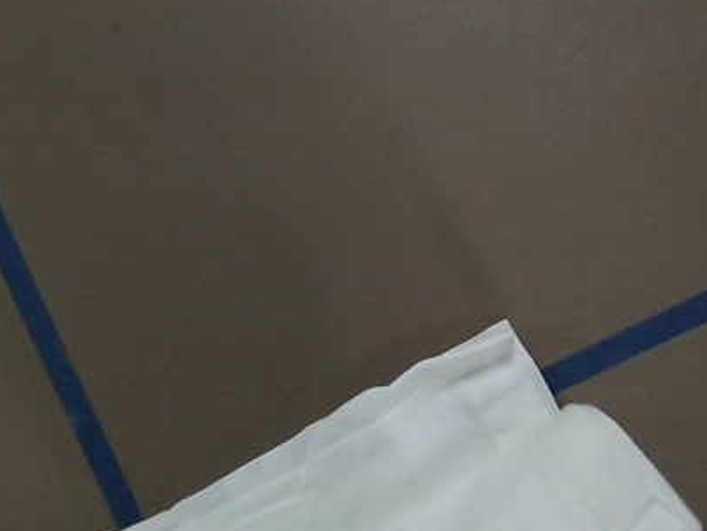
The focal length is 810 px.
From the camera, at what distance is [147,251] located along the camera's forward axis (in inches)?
11.89

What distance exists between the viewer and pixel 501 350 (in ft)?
0.896

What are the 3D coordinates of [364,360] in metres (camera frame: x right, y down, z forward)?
(0.004, 0.033, 0.284)

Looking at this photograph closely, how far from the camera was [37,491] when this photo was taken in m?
0.299

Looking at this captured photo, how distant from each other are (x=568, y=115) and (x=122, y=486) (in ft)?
0.673

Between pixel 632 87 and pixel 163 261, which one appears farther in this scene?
pixel 163 261

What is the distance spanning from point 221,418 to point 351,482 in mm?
52

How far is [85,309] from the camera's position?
0.996 feet

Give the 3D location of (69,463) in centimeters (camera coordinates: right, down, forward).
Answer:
(-10.2, 7.1, 29.8)

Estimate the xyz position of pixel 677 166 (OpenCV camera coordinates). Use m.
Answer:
(0.111, -0.034, 0.275)

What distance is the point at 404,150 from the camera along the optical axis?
29.1 centimetres

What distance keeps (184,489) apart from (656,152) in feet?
0.667

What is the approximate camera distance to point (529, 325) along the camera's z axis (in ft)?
0.906

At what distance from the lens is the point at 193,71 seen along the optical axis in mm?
307

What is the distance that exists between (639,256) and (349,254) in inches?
3.94

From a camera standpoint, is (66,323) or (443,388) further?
(66,323)

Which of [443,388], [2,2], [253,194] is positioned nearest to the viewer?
[443,388]

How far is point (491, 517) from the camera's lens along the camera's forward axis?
27.5 cm

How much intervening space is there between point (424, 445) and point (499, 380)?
34mm

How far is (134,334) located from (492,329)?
0.422ft

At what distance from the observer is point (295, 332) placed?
0.950 ft

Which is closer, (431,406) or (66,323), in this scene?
(431,406)

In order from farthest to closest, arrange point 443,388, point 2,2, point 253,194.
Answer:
1. point 2,2
2. point 253,194
3. point 443,388
